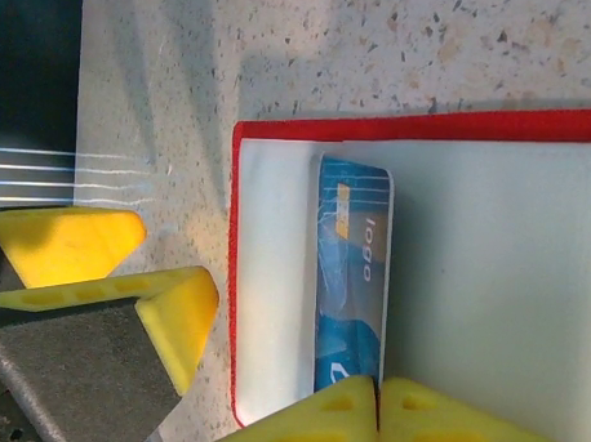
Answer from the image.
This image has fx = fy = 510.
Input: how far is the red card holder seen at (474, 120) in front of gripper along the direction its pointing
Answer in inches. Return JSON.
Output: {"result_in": 0.9}
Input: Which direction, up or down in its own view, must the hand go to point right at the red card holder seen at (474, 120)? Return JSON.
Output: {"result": "up"}
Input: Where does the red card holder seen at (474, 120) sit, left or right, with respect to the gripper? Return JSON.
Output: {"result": "right"}
